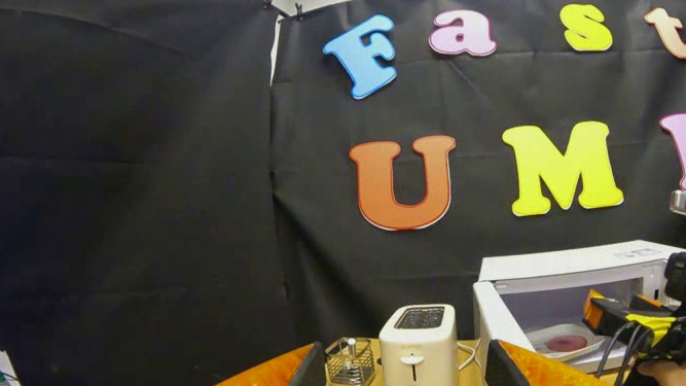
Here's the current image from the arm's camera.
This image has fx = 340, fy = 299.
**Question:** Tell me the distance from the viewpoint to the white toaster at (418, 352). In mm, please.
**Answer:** The camera is 429 mm from the white toaster at (418, 352).

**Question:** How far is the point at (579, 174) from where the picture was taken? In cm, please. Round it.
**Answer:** Looks like 74 cm.

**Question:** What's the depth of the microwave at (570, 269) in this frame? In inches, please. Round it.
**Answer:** 17 in or so.

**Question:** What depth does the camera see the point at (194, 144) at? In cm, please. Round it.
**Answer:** Roughly 82 cm from the viewpoint.

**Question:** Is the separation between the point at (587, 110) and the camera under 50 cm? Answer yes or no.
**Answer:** No.

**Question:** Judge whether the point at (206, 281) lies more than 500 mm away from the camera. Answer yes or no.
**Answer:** Yes.

